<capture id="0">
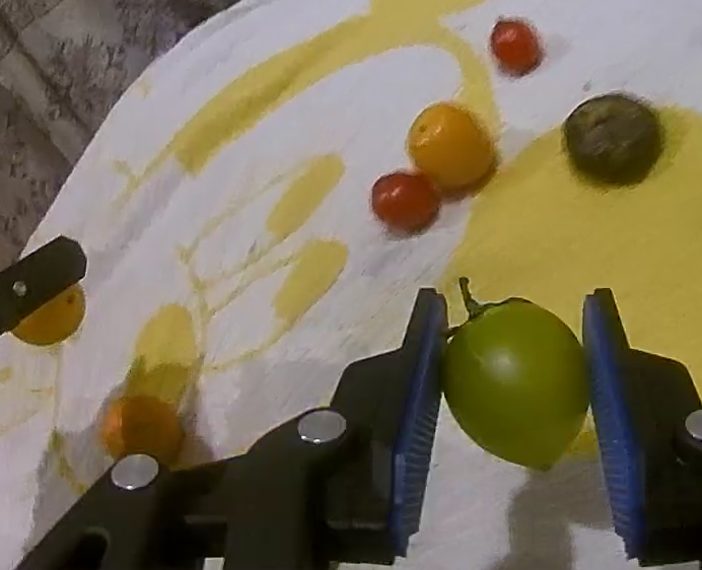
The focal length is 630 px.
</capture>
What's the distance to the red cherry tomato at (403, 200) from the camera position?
approximately 26.8 cm
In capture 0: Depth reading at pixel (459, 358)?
approximately 11.6 cm
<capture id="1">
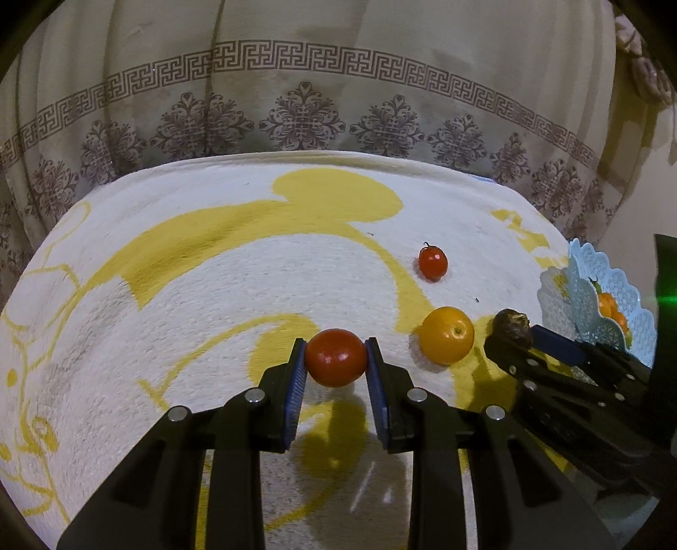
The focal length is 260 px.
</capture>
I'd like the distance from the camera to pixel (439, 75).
approximately 32.2 cm
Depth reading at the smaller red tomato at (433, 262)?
approximately 20.3 cm
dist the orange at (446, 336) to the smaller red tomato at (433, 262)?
approximately 8.1 cm
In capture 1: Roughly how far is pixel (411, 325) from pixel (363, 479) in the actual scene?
approximately 11.0 cm
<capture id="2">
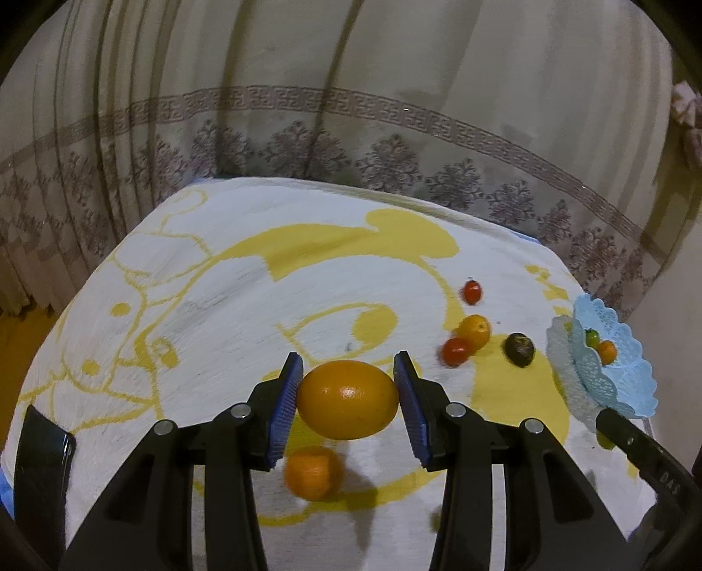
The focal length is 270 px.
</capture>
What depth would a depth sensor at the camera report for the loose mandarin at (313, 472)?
approximately 13.2 cm
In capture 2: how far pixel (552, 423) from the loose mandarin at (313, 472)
approximately 25.0 cm
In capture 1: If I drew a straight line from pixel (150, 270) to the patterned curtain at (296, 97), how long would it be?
approximately 33.6 cm
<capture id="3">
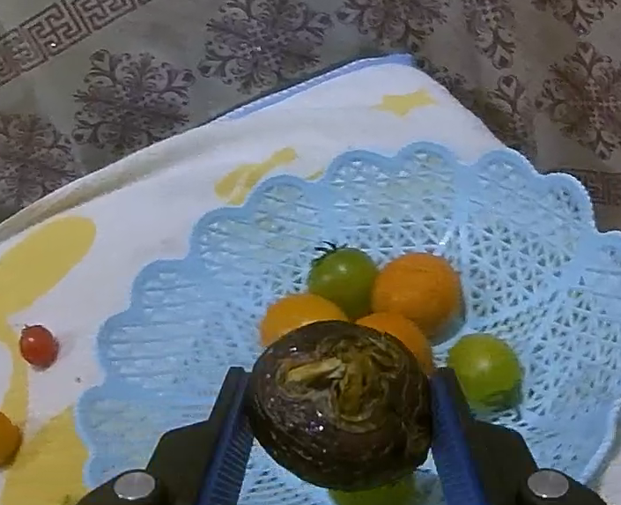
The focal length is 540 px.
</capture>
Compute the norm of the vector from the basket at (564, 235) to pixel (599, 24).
approximately 40.1 cm
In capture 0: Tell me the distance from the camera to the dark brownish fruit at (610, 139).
approximately 21.9 cm
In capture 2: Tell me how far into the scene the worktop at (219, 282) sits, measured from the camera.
approximately 25.6 cm
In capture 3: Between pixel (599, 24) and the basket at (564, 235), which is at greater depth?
pixel (599, 24)
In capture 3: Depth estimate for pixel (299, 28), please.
approximately 53.9 cm
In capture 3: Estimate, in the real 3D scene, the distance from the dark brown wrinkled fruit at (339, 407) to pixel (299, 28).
approximately 51.0 cm
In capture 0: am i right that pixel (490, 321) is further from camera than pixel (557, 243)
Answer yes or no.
no
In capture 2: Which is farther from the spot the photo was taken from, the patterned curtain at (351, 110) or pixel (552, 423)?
the patterned curtain at (351, 110)
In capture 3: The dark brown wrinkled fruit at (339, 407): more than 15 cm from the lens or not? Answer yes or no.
no
